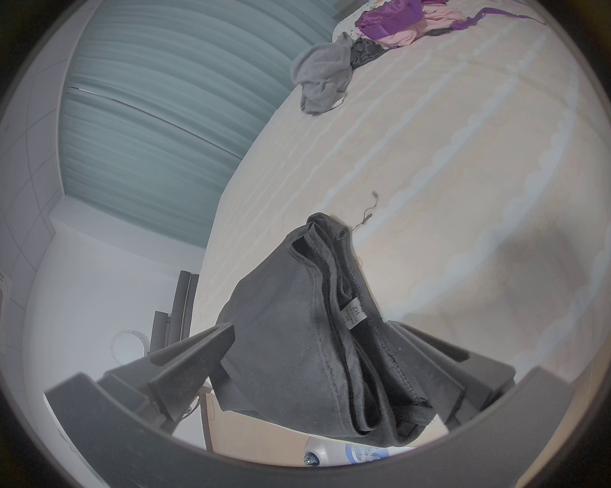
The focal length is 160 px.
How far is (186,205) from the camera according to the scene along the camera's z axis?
1.727m

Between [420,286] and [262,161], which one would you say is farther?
[262,161]

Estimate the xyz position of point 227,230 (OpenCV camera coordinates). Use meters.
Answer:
(-0.304, -0.056, 0.609)

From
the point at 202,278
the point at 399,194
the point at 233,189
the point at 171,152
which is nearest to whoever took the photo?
the point at 399,194

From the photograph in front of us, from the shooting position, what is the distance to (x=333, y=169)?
0.216 meters

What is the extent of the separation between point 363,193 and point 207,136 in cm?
169.2

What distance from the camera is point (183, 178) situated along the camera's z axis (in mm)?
1459

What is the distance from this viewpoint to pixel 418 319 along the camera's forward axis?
92 millimetres

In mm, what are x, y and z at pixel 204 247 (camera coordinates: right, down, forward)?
(-1611, 49, 2378)

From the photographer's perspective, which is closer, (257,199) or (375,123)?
(375,123)

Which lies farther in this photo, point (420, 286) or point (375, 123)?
point (375, 123)

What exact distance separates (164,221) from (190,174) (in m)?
0.914

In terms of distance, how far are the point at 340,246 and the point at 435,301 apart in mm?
91

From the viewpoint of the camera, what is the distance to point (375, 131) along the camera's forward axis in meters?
0.176

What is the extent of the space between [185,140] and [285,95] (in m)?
0.994

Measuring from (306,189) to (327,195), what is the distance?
2.25 inches

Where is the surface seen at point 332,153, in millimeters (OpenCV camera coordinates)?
(41, -139, 231)

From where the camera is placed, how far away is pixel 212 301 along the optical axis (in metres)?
0.496

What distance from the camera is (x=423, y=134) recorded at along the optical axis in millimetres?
124

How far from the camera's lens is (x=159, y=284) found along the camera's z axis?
68.43 inches

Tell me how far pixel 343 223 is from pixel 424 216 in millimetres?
80

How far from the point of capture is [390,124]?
0.521 ft

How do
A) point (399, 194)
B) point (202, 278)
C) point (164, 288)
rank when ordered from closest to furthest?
1. point (399, 194)
2. point (202, 278)
3. point (164, 288)
